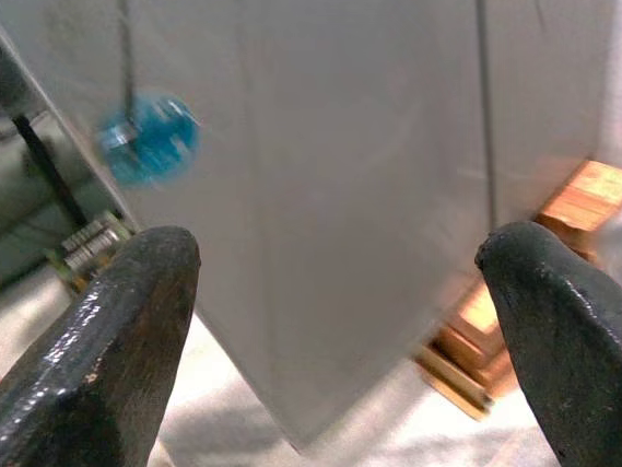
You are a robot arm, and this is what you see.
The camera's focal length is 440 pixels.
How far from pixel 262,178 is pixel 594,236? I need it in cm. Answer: 64.0 cm
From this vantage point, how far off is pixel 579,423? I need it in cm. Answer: 6.9 cm
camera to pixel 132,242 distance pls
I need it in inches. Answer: 3.4 in
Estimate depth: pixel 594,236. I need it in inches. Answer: 29.2 in
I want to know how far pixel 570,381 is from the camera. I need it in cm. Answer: 7.0 cm
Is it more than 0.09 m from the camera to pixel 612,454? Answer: Nope
